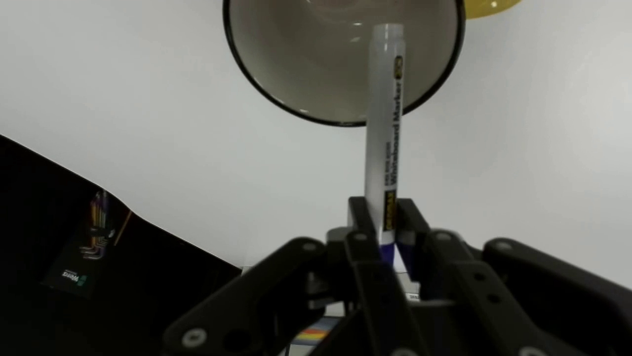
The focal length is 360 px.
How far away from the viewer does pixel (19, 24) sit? About 0.279 metres
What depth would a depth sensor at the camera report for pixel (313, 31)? About 0.224 metres
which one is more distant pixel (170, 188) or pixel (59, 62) Pixel (170, 188)
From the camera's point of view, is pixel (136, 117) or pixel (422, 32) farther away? Pixel (136, 117)
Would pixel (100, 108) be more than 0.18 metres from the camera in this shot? Yes
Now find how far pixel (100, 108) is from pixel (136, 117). About 0.034 metres
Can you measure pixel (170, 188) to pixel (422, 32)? About 0.374 metres
